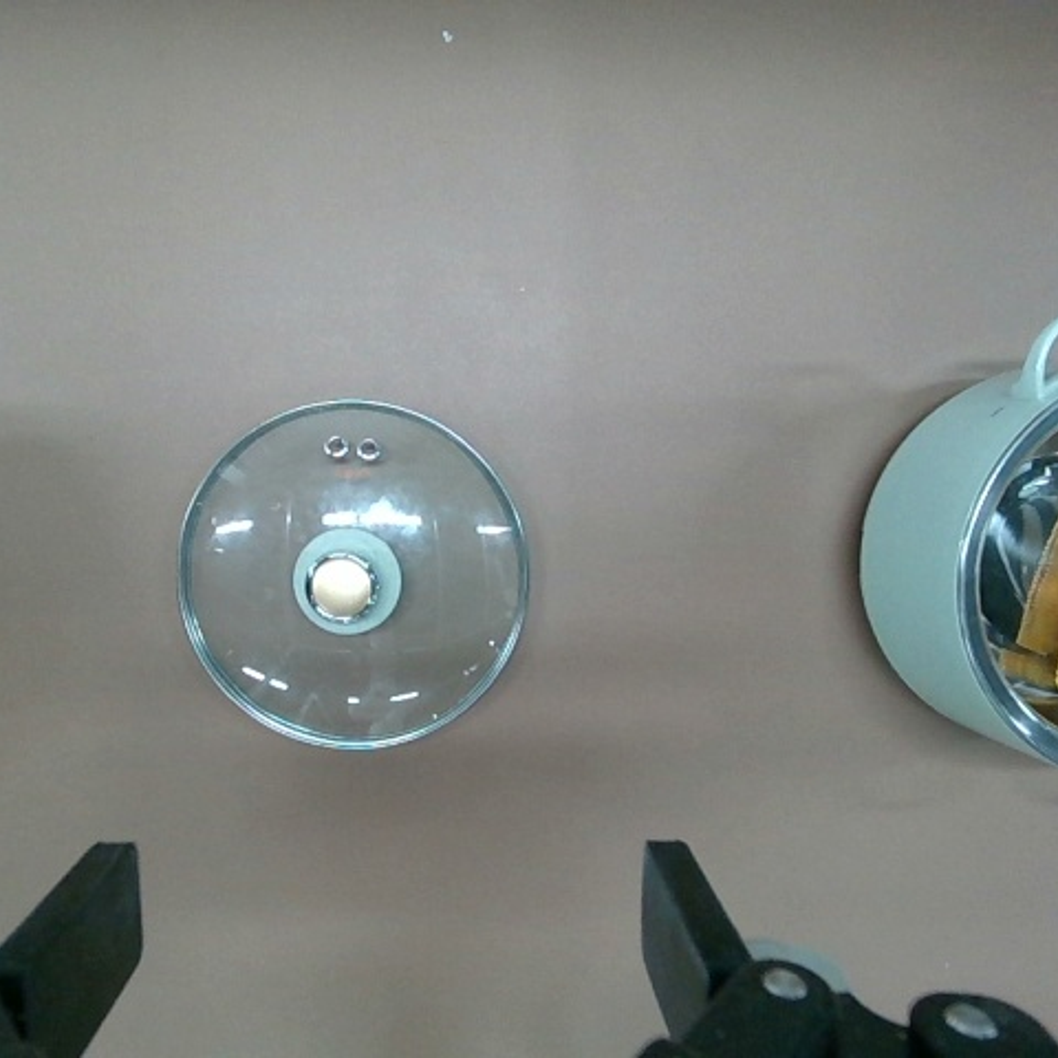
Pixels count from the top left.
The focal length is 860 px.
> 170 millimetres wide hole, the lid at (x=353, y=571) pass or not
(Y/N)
N
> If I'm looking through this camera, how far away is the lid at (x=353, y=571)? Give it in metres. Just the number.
0.529
